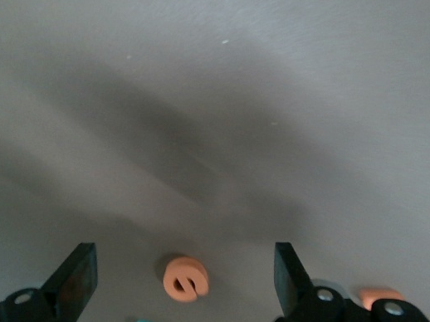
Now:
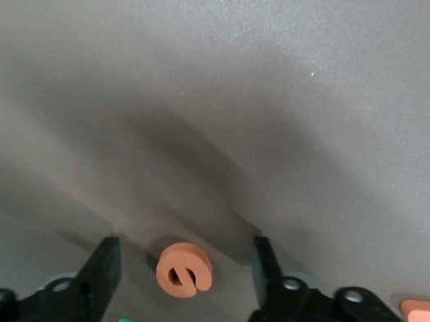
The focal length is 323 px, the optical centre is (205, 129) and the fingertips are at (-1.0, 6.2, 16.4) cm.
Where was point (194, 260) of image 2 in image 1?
[193, 271]
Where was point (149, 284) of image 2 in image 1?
[157, 291]
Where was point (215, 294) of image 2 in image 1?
[213, 297]
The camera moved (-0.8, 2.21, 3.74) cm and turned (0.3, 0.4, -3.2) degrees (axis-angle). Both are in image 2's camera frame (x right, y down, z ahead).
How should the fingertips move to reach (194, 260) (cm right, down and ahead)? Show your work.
Match in image 1: (193, 271)
Lens distortion: small
With the camera's turn undone = (193, 271) rotated by (-0.3, -0.4, 3.2) degrees = (183, 272)
Disparity in y = 272 - 260 = 12 px
Pixels from centre = 272 - 129 = 143 px
Depth = (focal length * move down - pixels from centre * move ahead) / disparity = (323 * 2.21 - 143 * 3.74) / 12 = (713.83 - 534.82) / 12 = 179.01 / 12 = 14.9 cm
Right of the camera = (x - centre x) * depth / focal length = (194 - 205) * 14.9 / 323 = -0.5 cm
Down from the camera = (y - centre y) * depth / focal length = (260 - 129) * 14.9 / 323 = 6.0 cm
From the fingertips = (right, down, depth) - fingertips = (-0.5, 6.0, 14.9) - (-1.0, 6.2, 16.4) = (0.5, -0.2, -1.5) cm
Would the fingertips close on that exact spot? yes
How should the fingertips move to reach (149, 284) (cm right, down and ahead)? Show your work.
Match in image 1: (157, 291)
Lens distortion: small
With the camera's turn undone = (157, 291) rotated by (-0.3, -0.4, 3.2) degrees = (146, 290)
Disparity in y = 290 - 284 = 6 px, too small to triangulate
Estimated depth ~ 16.0 cm
Right of the camera = (x - centre x) * depth / focal length = (149 - 205) * 16.0 / 323 = -2.8 cm
Down from the camera = (y - centre y) * depth / focal length = (284 - 129) * 16.0 / 323 = 7.7 cm
From the fingertips = (right, down, depth) - fingertips = (-2.8, 7.7, 16.0) - (-1.0, 6.2, 16.4) = (-1.8, 1.5, -0.4) cm
Would the fingertips close on that exact spot? maybe
